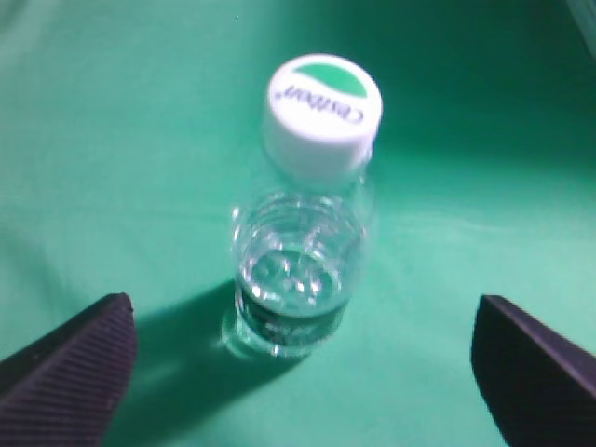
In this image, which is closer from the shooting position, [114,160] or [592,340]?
[592,340]

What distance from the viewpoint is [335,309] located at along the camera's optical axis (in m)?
0.199

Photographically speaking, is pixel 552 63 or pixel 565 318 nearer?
pixel 565 318

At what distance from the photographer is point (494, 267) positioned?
0.991 ft

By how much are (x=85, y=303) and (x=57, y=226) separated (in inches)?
2.30

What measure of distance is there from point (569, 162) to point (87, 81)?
38.3cm

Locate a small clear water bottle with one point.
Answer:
(303, 242)

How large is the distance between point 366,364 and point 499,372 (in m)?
0.165

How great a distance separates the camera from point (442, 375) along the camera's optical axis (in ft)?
0.861

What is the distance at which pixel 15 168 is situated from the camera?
317 mm

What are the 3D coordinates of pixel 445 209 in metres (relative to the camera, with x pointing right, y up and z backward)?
(0.105, -0.001, -0.325)

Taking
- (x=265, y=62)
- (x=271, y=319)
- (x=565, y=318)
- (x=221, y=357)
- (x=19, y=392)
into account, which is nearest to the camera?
(x=19, y=392)

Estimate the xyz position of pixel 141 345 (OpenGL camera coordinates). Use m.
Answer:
(-0.088, -0.077, -0.259)

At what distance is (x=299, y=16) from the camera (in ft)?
1.417

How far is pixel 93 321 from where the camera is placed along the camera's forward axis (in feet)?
0.322

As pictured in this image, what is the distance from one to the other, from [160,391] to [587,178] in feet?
1.090

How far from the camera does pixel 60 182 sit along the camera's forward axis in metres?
0.314

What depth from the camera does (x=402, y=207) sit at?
32.3 cm
